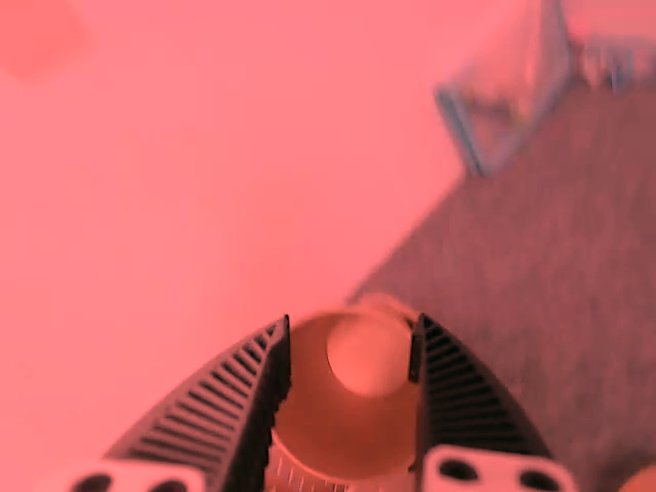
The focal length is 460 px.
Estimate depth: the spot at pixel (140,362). 42.4 cm
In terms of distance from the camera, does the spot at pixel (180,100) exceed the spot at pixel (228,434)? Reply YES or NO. YES
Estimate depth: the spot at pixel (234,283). 44.9 cm
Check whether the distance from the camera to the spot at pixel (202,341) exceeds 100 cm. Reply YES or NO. NO
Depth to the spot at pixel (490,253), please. 40.2 cm
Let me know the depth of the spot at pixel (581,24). 56.0 cm
